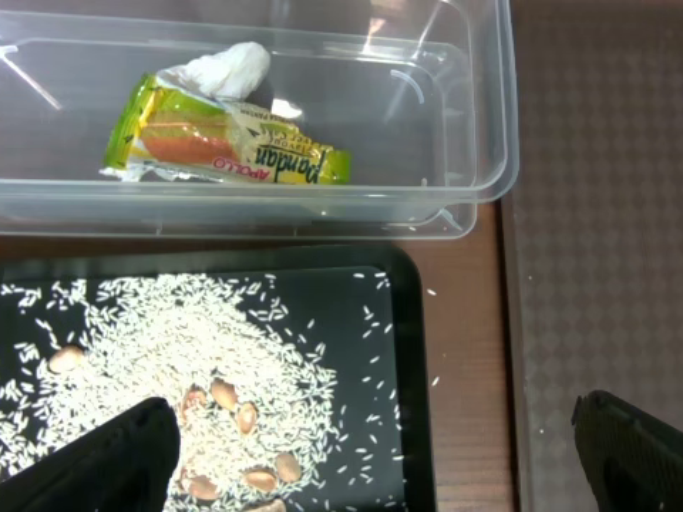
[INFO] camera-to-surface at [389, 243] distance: 308 mm
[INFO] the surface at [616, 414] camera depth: 78 mm
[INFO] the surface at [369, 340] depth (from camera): 298 mm
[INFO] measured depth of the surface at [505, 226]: 313 mm
